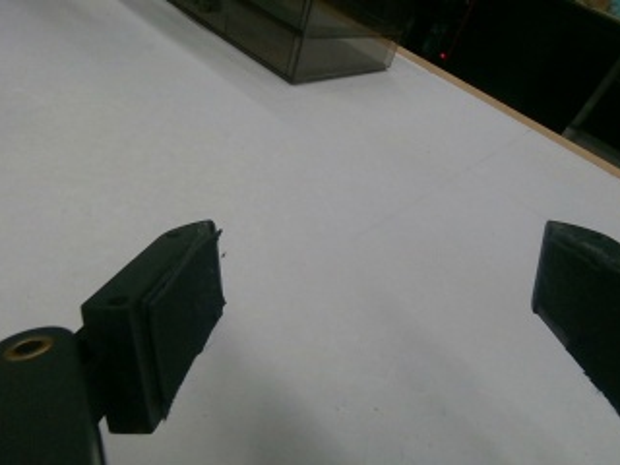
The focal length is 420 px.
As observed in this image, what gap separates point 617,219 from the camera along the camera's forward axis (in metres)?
0.29

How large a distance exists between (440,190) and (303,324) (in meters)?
0.14

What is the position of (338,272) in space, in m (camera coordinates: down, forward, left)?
(0.017, 0.181, -0.012)

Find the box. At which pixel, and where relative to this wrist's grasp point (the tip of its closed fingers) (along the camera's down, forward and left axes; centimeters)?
(312, 37), offset (-14.3, 18.4, 1.6)

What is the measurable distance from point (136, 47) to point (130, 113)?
0.09 m

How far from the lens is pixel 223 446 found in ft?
0.39

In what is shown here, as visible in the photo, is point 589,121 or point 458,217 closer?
point 458,217

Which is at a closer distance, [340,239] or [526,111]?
[340,239]

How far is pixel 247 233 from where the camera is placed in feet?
0.61

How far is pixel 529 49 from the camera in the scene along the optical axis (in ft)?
4.80

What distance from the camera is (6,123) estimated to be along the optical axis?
19.9cm

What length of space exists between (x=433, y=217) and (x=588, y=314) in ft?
0.51

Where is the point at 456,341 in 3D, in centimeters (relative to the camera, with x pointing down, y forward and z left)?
(4.5, 16.8, -6.0)

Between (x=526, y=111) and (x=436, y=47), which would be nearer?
(x=526, y=111)

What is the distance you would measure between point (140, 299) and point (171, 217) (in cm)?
11.9

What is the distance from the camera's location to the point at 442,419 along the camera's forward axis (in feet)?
0.46

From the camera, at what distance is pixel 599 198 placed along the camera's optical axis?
0.31 meters

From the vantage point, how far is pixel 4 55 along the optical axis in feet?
0.80
